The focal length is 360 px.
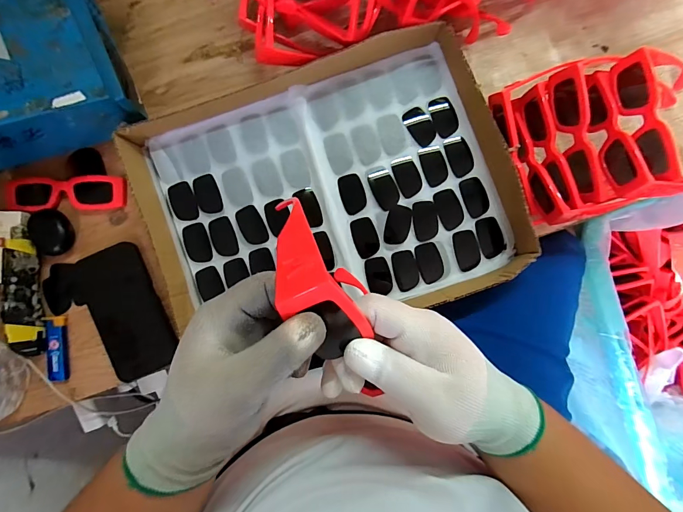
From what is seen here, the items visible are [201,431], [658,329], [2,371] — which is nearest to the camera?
[201,431]

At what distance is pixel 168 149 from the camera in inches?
17.94

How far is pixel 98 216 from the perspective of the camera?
472 millimetres

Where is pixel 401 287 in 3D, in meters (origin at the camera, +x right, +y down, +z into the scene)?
(0.075, 0.040, 0.450)

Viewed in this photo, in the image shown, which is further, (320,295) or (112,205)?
(112,205)

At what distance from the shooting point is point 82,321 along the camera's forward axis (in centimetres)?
46.4

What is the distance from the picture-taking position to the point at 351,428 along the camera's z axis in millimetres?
311

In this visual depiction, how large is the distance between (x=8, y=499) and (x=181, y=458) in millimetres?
565

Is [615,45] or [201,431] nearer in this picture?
[201,431]

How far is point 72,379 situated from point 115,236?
191 mm

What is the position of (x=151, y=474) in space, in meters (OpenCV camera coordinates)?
(-0.108, 0.124, 0.206)

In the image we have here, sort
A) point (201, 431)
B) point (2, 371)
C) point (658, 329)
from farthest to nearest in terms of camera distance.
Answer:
1. point (658, 329)
2. point (2, 371)
3. point (201, 431)

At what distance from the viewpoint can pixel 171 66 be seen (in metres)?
0.48

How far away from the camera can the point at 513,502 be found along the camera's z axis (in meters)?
0.26

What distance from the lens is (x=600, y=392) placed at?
1.829ft

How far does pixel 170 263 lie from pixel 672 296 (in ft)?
2.81

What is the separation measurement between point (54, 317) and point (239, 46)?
16.68 inches

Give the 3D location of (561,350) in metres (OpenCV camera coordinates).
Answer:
(0.274, 0.117, 0.452)

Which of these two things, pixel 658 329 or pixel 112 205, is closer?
pixel 112 205

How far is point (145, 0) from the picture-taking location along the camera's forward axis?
1.584 ft

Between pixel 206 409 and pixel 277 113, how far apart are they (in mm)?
378

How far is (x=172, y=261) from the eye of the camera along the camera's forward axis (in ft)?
1.39

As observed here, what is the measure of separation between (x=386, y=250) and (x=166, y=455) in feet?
1.04
